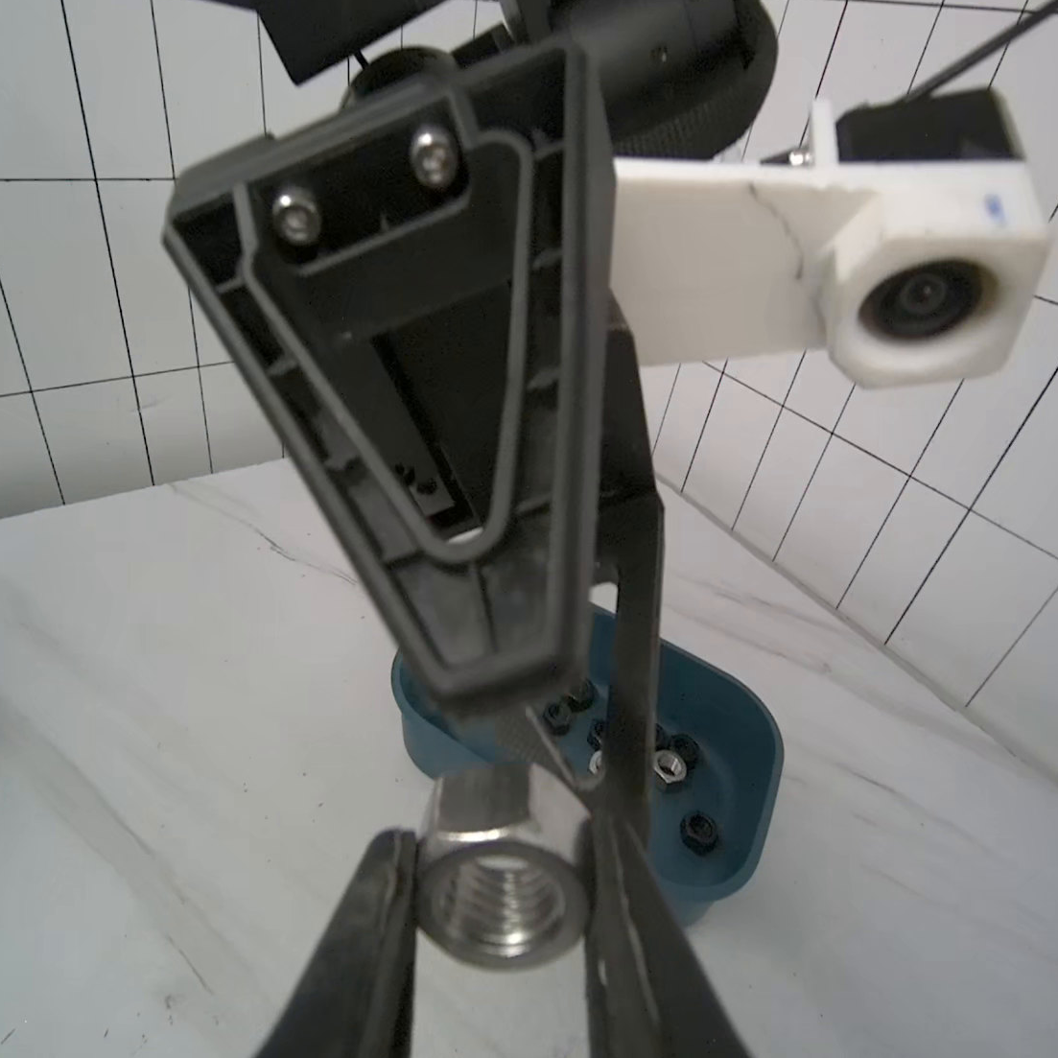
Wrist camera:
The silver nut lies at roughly 9 centimeters from the camera.
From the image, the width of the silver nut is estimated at 2 centimeters.
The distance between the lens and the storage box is 47 centimeters.
